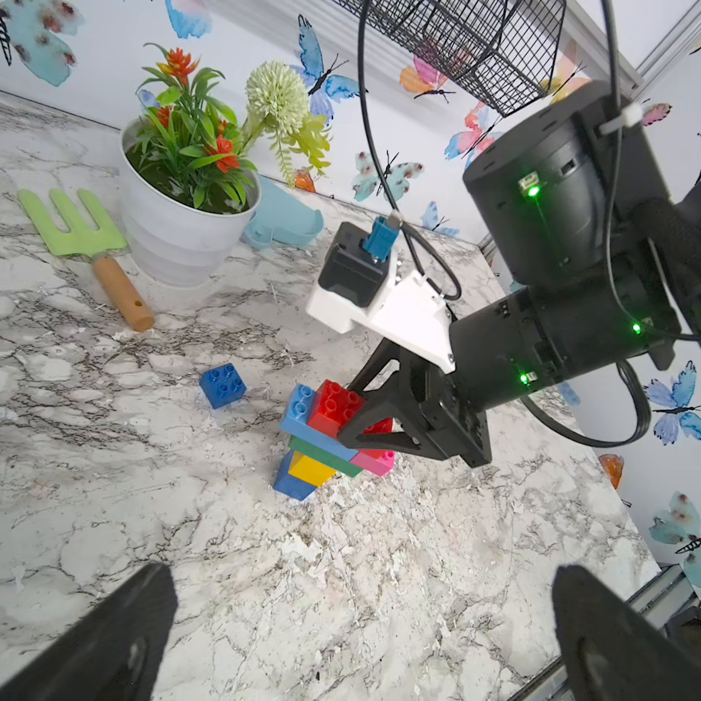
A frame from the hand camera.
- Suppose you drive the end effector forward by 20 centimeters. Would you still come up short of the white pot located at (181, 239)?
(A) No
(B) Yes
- (B) Yes
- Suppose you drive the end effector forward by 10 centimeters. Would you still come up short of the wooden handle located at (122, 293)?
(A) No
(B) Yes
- (B) Yes
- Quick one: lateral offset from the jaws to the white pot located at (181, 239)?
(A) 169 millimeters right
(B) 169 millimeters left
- (B) 169 millimeters left
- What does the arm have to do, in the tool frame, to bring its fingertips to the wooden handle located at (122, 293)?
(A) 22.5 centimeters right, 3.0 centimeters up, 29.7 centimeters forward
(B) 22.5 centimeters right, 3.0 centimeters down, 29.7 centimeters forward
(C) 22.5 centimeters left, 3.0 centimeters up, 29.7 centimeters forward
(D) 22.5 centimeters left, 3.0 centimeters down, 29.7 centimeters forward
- (D) 22.5 centimeters left, 3.0 centimeters down, 29.7 centimeters forward
